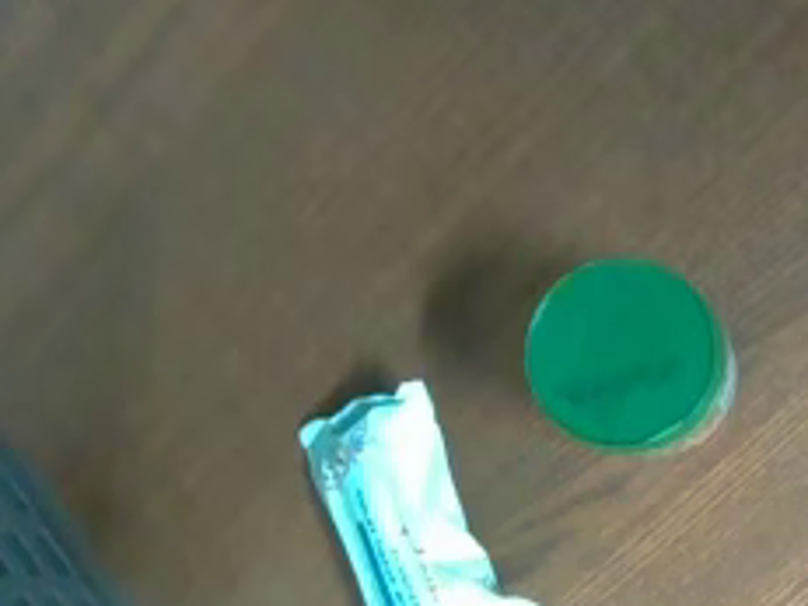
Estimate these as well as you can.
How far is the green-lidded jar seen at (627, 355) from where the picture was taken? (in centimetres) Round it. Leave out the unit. 39
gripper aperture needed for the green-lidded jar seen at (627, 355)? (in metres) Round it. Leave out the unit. 0.07
